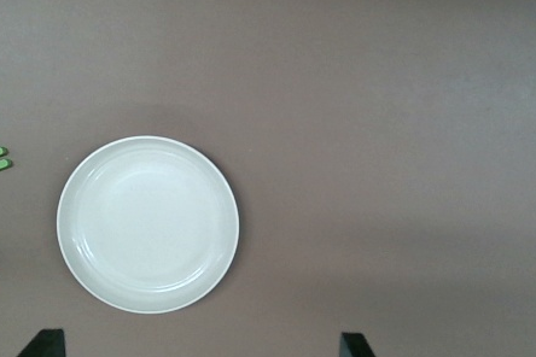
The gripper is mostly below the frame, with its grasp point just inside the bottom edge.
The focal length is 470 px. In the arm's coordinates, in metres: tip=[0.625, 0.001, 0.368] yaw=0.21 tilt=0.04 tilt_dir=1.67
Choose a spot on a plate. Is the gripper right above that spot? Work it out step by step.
Plate: pixel (146, 212)
Going straight down, the gripper lands at: (223, 202)
Gap right in the image ≈ -0.087 m
Gap up in the image ≈ -0.013 m
Image right, in the arm's axes = (cos(yaw), sin(yaw)) = (cos(0.21), sin(0.21)) = (0.978, 0.208)
Image up, in the arm's axes = (-sin(yaw), cos(yaw)) = (-0.208, 0.978)
Move = gap right * image right + gap up * image up = -0.087 * (0.978, 0.208) + (-0.013) * (-0.208, 0.978) = (-0.082, -0.031) m
Target = tip + move = (0.625, 0.001) + (-0.082, -0.031) = (0.543, -0.030) m
Length of the move = sqrt((-0.082)^2 + (-0.031)^2) = 0.088 m
Lined up (within 0.02 m)? 0.088 >= 0.02, so no
